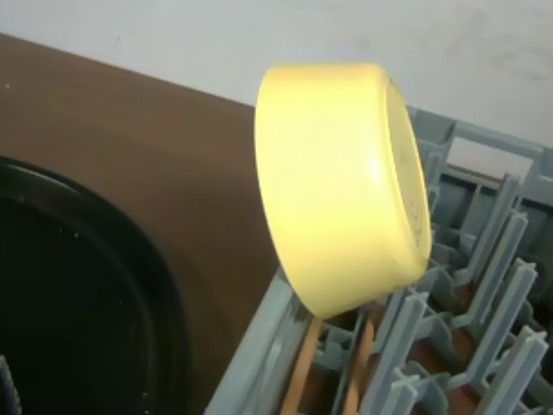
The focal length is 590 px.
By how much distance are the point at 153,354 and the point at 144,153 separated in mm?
232

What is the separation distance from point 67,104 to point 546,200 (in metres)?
0.433

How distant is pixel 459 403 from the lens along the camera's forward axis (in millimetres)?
323

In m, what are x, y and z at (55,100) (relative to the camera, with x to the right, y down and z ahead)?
(-0.211, -0.103, 0.563)

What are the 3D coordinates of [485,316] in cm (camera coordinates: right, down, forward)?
(13.2, 6.9, 37.3)

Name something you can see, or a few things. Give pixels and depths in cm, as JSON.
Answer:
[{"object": "bowl", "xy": [343, 183], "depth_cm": 19.9}]

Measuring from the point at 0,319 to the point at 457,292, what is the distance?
284 millimetres

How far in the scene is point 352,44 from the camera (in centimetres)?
58.4

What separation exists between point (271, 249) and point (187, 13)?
1.020ft

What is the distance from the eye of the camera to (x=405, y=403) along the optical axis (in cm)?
21.3

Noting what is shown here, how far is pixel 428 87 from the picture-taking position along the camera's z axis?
585 millimetres

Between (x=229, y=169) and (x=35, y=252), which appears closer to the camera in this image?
(x=35, y=252)

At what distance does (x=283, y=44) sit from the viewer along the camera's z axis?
603 millimetres

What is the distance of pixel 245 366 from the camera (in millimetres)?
196

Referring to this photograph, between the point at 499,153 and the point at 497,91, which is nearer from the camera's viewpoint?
the point at 499,153

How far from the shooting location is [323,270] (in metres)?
0.212

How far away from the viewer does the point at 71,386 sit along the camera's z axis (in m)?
0.297

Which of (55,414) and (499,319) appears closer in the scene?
(55,414)
